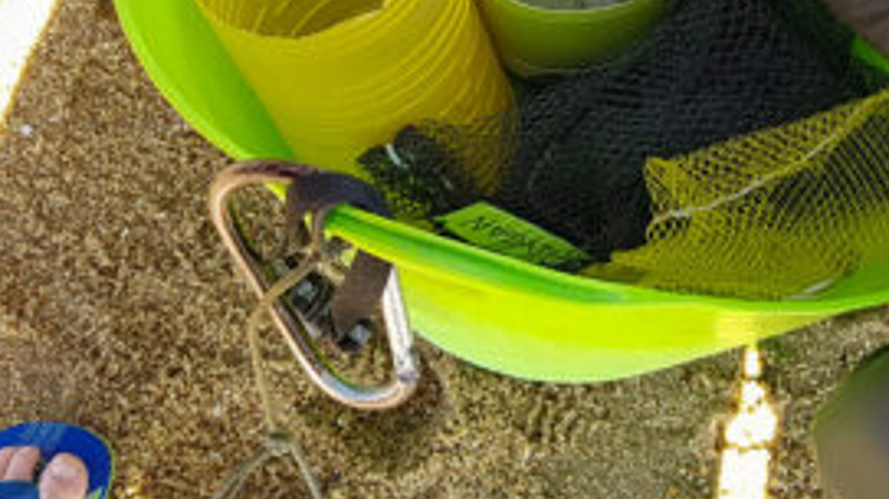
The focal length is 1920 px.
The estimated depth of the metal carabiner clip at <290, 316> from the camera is 79.9 cm.
